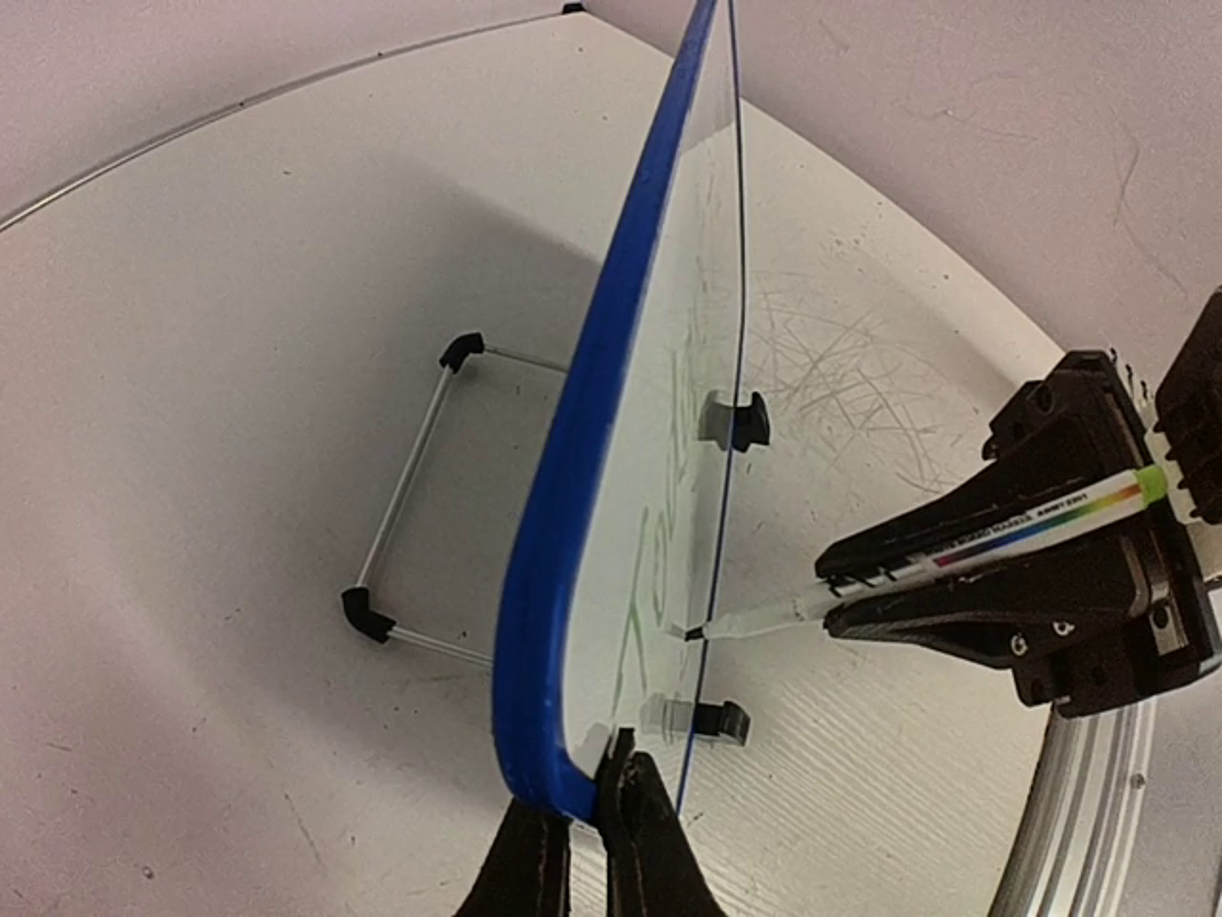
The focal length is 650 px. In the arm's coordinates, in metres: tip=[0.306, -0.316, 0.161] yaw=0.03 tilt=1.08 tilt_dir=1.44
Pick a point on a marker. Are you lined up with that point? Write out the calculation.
Marker: pixel (1121, 495)
Spot straight below the gripper: (479, 815)
Error right in the picture ≈ 0.123 m
Error up in the picture ≈ 0.048 m
Picture right, in the arm's axes = (cos(yaw), sin(yaw)) = (cos(0.03), sin(0.03)) = (1.000, 0.030)
Picture up, in the arm's axes = (-sin(yaw), cos(yaw)) = (-0.030, 1.000)
Move = error right × picture right + error up × picture up = 0.123 × (1.000, 0.030) + 0.048 × (-0.030, 1.000) = (0.122, 0.052) m
Target = tip + move = (0.306, -0.316) + (0.122, 0.052) = (0.428, -0.264) m
Distance to move = √(0.122² + 0.052²) = 0.133 m
Lined up (within 0.02 m)? 0.133 ≥ 0.02, so no
